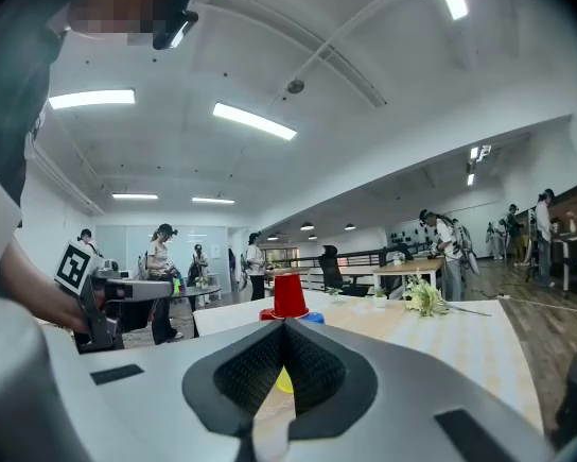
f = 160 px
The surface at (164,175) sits 400.6 cm from the camera.
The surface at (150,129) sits 235.8 cm from the camera.
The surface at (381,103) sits 220.0 cm from the camera.
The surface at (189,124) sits 258.9 cm from the camera.
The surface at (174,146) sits 303.5 cm from the camera.
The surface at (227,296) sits 439.6 cm from the camera.
